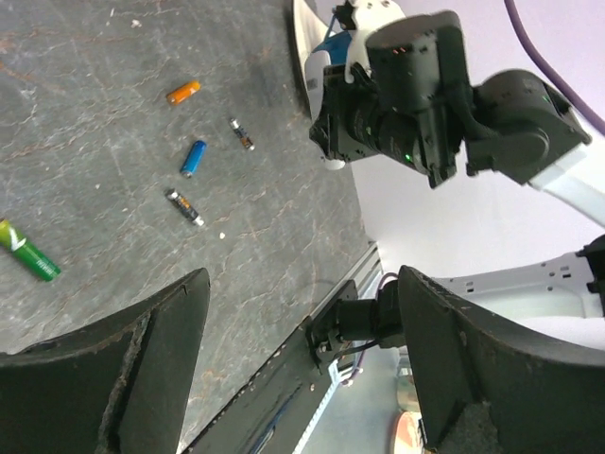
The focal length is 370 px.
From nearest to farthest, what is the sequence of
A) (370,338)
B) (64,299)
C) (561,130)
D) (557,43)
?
(64,299)
(561,130)
(370,338)
(557,43)

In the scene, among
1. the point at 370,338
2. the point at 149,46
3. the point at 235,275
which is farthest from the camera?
the point at 370,338

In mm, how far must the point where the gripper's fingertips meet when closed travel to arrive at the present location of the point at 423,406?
63

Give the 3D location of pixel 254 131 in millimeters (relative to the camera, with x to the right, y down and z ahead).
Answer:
(-67, -119, 461)

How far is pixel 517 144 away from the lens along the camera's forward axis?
0.895 ft

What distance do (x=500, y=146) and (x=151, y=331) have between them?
27.3cm

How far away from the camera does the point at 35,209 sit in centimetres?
22.4

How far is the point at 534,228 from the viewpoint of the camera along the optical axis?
71.9 centimetres

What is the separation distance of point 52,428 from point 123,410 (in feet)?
0.064

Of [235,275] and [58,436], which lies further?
[235,275]

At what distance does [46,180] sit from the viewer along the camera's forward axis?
0.233 meters

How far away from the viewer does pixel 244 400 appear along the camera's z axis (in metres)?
0.370

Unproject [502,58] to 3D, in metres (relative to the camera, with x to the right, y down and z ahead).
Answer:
(0.353, -0.309, 0.667)

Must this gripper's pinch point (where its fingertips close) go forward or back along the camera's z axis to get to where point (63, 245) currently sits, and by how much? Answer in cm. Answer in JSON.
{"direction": "forward", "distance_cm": 8.7}

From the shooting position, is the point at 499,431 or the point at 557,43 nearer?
the point at 499,431

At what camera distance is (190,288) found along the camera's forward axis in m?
0.123

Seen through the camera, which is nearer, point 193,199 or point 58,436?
point 58,436

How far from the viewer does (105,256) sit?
261 millimetres

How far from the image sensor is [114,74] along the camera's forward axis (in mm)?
289

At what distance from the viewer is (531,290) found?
424mm

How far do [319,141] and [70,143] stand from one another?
27.8 centimetres

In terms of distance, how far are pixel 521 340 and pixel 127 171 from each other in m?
0.287

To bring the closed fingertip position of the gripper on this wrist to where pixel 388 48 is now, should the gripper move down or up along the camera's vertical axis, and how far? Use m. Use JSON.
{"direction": "up", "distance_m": 0.145}

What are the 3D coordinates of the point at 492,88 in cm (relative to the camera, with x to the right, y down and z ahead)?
(15.0, -11.4, 30.1)

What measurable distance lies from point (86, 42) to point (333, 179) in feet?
1.515

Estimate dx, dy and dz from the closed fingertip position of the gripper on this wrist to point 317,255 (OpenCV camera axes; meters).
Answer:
(0.016, 0.023, 0.420)

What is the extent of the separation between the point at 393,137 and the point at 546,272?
264 millimetres
